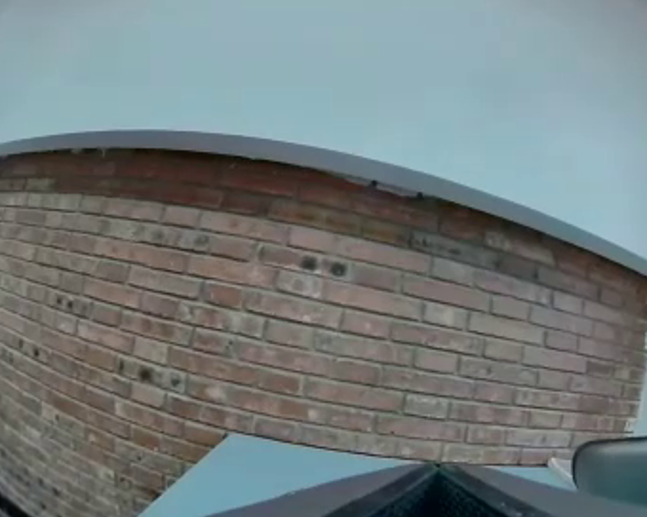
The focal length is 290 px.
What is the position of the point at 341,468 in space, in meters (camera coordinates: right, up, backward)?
(0.010, -0.443, -0.523)

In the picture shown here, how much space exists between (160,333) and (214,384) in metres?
0.19

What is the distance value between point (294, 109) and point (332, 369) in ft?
1.94

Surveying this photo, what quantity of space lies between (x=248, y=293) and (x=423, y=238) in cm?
44.2

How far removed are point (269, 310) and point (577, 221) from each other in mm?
771

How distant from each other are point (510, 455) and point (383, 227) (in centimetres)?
70.1

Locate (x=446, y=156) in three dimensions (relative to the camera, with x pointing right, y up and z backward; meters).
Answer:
(0.248, 0.231, -0.589)

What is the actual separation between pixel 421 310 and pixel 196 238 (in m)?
0.59

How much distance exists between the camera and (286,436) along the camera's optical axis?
0.63 m

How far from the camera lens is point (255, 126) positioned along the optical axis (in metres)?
0.66

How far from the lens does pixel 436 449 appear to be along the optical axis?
563 mm

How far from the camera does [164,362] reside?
71.1cm

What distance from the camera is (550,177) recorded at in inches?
21.58

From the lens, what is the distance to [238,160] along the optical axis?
800 millimetres

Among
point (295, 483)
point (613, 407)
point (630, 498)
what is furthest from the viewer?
point (613, 407)

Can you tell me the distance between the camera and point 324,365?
0.65 meters

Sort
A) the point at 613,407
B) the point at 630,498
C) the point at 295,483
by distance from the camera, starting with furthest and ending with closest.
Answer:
1. the point at 613,407
2. the point at 295,483
3. the point at 630,498

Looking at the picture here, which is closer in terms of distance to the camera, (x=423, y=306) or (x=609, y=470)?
(x=609, y=470)

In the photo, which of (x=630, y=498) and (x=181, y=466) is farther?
(x=181, y=466)

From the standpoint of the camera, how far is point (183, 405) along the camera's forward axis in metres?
0.68

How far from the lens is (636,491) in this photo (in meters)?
0.04

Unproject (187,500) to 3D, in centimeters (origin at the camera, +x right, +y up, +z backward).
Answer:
(-24.7, -35.1, -36.5)
